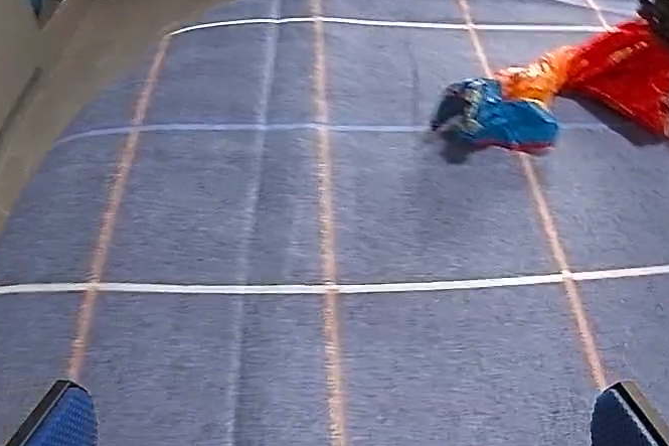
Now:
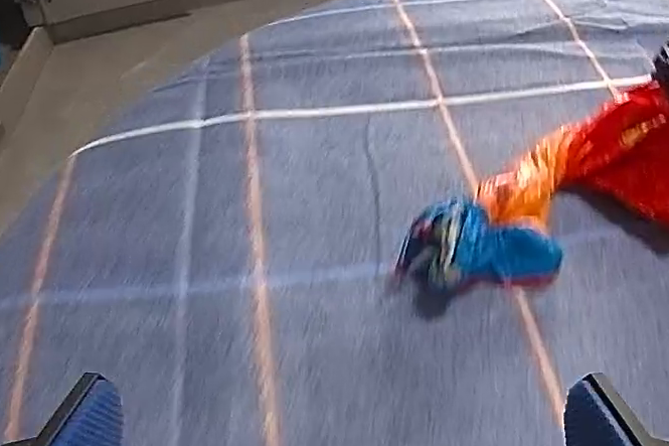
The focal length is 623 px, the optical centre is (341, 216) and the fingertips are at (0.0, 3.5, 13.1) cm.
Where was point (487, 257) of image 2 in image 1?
[500, 121]
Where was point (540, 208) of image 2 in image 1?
[543, 95]
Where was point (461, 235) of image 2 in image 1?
[481, 99]
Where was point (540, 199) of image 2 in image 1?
[544, 90]
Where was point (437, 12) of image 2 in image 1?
out of view
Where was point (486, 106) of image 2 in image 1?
[507, 33]
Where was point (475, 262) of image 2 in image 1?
[490, 120]
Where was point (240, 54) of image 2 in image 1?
out of view
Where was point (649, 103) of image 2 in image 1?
[634, 33]
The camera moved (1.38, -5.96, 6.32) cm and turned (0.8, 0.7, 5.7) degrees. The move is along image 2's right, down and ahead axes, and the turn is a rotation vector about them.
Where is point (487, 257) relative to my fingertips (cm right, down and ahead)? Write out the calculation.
In image 1: (500, 121)
Lens distortion: small
With the camera's turn undone = (500, 121) rotated by (-0.8, -0.7, -5.7) degrees = (482, 115)
Disparity in y = 115 - 257 = -142 px
Pixels from centre = 115 - 216 = -101 px
Depth = (focal length × move down - pixels from centre × move ahead) / disparity = (623 × (-5.96) - (-101) × 6.32) / (-142) = (-3713.08 - (-638.32)) / (-142) = -3074.76 / (-142) = 21.7 cm
Right of the camera = (x - centre x) × depth / focal length = (487 - 341) × 21.7 / 623 = 5.1 cm
Down from the camera = (y - centre y) × depth / focal length = (257 - 216) × 21.7 / 623 = 1.4 cm
From the fingertips = (right, down, depth) - fingertips = (5.1, 1.4, 21.7) - (0.0, 3.5, 13.1) = (5.1, -2.1, 8.6) cm
Would the fingertips close on that exact spot? no
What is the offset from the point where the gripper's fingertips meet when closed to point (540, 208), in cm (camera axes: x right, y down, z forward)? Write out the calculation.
In image 1: (543, 95)
Lens distortion: small
With the camera's turn undone = (543, 95) rotated by (-0.8, -0.7, -5.7) degrees = (522, 85)
Disparity in y = 85 - 208 = -123 px
Pixels from centre = 85 - 216 = -131 px
Depth = (focal length × move down - pixels from centre × move ahead) / disparity = (623 × (-5.96) - (-131) × 6.32) / (-123) = (-3713.08 - (-827.92)) / (-123) = -2885.16 / (-123) = 23.5 cm
Right of the camera ≈ 7.7 cm
Down from the camera ≈ -0.3 cm
From the fingertips = (right, down, depth) - fingertips = (7.7, -0.3, 23.5) - (0.0, 3.5, 13.1) = (7.7, -3.8, 10.4) cm
Would the fingertips close on that exact spot? no
